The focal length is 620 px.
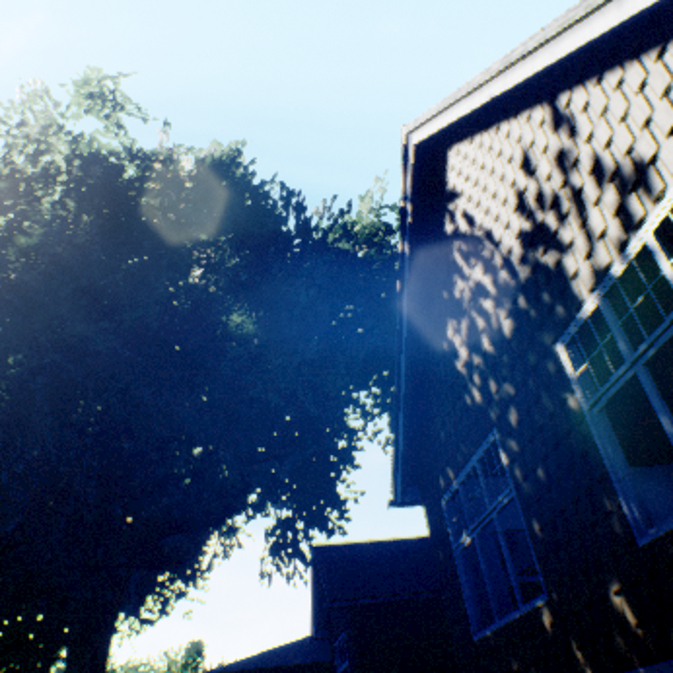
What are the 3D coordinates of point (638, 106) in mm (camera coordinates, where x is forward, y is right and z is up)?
(5318, 2624, 2022)

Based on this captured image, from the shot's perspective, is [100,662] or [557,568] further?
[100,662]

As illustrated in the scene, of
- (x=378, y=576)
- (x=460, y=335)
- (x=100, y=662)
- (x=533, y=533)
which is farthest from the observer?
(x=100, y=662)

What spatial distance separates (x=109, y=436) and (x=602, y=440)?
20.7m

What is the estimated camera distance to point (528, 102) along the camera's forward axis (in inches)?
281

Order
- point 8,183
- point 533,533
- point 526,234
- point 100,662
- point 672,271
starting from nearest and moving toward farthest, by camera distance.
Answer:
1. point 672,271
2. point 526,234
3. point 533,533
4. point 8,183
5. point 100,662

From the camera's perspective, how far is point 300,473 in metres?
33.6

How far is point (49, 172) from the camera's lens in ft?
81.7

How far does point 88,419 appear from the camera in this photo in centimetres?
2411

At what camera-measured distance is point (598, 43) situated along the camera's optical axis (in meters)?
5.75

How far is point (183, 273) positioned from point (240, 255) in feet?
16.9

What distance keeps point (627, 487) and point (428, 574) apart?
1701 centimetres

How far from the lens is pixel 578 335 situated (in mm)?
6903

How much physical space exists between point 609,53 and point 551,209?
177cm

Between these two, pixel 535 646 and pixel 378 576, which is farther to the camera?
pixel 378 576

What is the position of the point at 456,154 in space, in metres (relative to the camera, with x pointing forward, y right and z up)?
(9.42, 1.84, 2.84)

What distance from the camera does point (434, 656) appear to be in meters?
20.4

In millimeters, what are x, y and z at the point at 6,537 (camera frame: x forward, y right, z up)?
(23158, -11922, -7081)

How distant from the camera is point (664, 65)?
195 inches

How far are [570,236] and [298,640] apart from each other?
39507mm

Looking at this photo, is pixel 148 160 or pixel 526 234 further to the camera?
pixel 148 160

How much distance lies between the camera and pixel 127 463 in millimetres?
25170

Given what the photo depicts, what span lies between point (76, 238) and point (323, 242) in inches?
401
